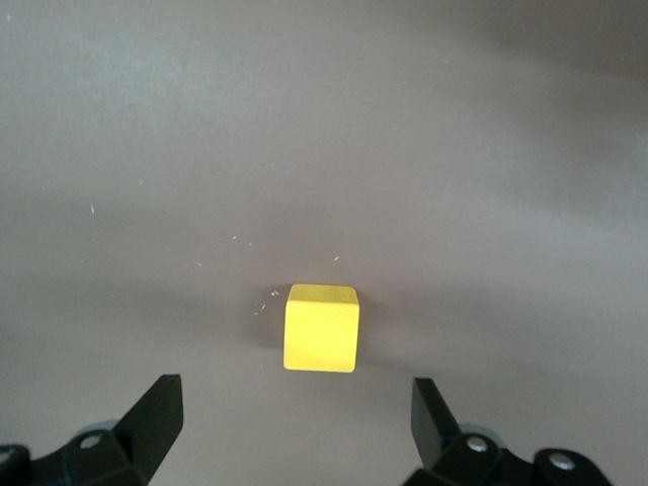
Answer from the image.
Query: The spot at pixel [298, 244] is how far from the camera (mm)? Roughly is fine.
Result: 301 mm
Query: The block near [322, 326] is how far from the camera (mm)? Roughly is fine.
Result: 261 mm
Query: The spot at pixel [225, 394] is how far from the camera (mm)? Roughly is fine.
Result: 320 mm
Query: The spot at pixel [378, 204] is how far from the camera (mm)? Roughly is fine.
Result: 297 mm
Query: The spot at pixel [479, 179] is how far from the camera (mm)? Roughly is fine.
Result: 294 mm
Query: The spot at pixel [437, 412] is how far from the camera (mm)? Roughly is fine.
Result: 121 mm
